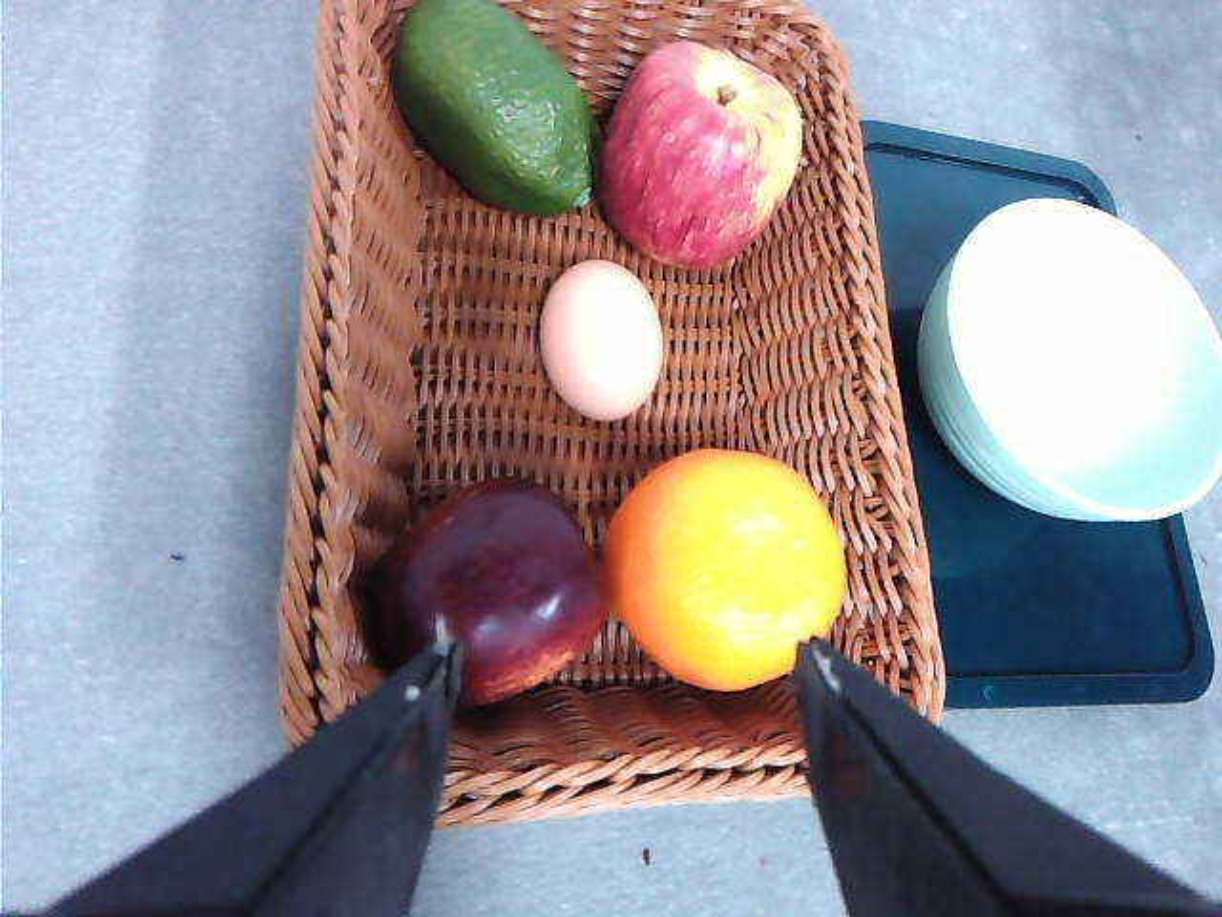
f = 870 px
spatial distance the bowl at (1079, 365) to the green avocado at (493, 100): 29.0 cm
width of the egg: 4.3 cm
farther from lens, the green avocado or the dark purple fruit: The green avocado
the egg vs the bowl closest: The egg
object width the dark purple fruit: 7.0 cm
